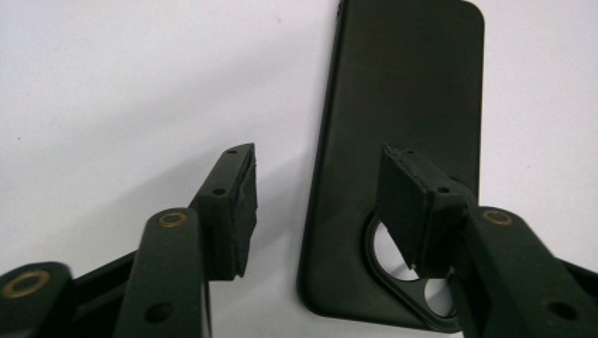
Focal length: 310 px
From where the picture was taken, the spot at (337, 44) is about 148 millimeters away.
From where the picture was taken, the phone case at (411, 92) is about 148 millimeters away.
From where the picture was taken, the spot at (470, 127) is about 150 millimeters away.
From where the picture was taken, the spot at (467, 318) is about 67 millimeters away.
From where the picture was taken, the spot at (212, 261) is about 78 millimeters away.
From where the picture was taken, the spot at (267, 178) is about 139 millimeters away.
